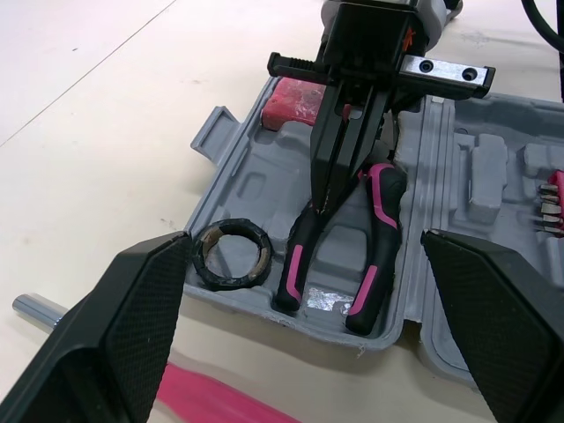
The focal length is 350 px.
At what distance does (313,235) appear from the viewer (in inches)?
7.39

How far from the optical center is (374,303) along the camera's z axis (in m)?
0.16

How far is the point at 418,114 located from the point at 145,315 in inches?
8.83

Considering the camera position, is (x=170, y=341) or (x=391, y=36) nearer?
(x=170, y=341)

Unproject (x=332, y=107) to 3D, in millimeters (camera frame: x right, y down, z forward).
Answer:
(29, -58, 183)

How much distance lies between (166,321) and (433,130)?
0.21 meters

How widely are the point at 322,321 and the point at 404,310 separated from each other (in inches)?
1.65

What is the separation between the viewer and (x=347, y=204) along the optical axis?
0.21m

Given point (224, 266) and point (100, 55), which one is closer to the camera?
point (224, 266)

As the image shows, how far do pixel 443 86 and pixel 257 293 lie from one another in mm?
135

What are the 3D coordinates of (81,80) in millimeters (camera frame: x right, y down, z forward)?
(-194, -132, 335)

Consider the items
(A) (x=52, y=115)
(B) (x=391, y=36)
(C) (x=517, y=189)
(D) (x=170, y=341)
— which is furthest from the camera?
(A) (x=52, y=115)

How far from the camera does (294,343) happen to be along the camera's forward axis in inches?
7.12

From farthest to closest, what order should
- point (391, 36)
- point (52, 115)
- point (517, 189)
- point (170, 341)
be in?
point (52, 115), point (517, 189), point (391, 36), point (170, 341)

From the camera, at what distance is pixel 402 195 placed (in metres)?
0.20

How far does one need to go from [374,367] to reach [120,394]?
0.14 m

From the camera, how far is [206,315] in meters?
0.19

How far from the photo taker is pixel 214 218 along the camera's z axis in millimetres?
209

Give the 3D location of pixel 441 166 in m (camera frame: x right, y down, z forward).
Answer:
(0.100, -0.030, 0.210)

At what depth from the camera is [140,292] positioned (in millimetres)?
66

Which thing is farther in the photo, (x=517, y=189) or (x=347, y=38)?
(x=517, y=189)

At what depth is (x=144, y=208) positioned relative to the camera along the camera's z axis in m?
0.25

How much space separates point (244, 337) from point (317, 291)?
0.153 feet
